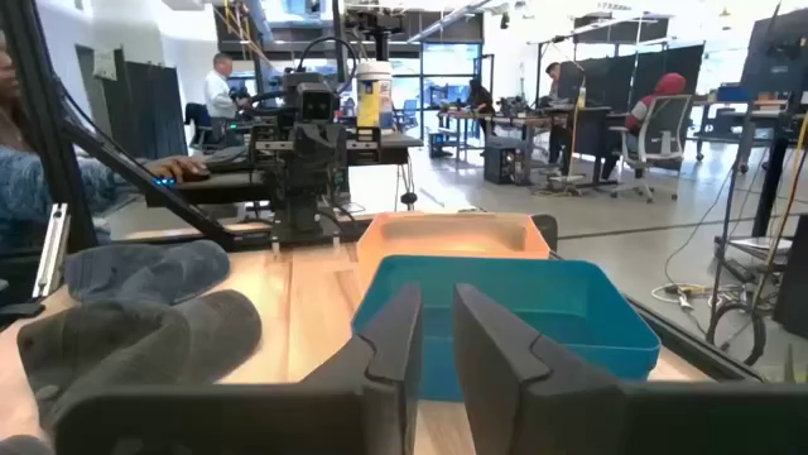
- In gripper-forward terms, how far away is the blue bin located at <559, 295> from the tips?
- 0.330 m
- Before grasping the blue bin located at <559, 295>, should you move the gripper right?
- Yes
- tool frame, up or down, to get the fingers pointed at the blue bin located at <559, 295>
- Down
